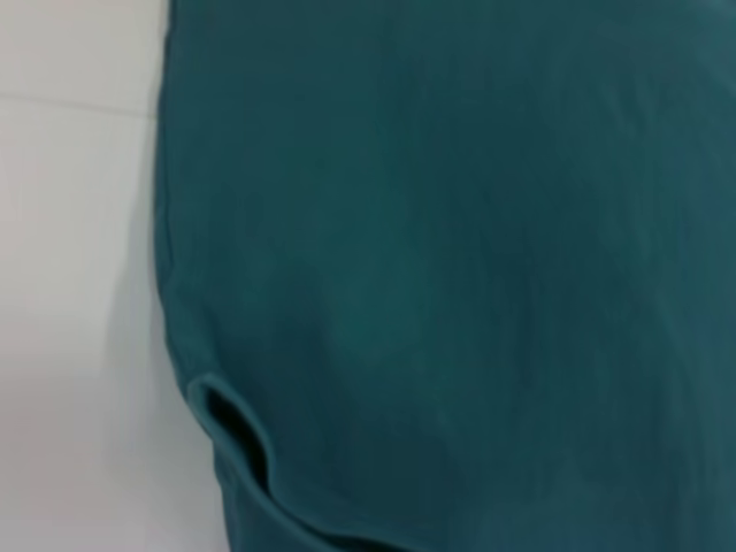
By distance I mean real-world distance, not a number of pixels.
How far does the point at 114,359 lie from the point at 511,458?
173mm

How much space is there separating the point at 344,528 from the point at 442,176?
0.188 metres

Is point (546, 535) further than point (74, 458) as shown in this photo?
Yes

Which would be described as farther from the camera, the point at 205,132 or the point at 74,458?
the point at 205,132

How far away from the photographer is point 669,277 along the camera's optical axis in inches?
15.51

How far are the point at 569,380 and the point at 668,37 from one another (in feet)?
0.969

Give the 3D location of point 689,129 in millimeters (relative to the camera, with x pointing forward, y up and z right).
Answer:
(461, 99, 215)

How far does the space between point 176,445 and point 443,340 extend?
12.8cm

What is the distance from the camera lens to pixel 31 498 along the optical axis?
242mm

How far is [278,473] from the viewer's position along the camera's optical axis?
0.271 meters

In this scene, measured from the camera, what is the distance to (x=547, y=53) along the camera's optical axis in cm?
44.7

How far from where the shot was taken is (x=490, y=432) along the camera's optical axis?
312 millimetres

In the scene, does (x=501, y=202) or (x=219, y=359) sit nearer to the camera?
(x=219, y=359)

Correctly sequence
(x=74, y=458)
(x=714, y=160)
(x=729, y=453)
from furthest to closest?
(x=714, y=160) → (x=729, y=453) → (x=74, y=458)

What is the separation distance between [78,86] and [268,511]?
0.208 meters

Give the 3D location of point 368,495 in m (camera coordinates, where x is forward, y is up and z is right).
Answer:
(0.281, -0.086, 0.003)

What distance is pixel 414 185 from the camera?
0.362 meters

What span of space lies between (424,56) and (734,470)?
0.899 ft

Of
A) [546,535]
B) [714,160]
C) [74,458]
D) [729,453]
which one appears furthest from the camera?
[714,160]

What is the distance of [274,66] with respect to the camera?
366mm

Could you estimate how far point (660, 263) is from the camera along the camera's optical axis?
1.300 ft

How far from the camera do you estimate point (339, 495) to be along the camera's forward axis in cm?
27.8

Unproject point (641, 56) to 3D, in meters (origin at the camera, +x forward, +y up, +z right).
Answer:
(0.478, 0.151, 0.190)
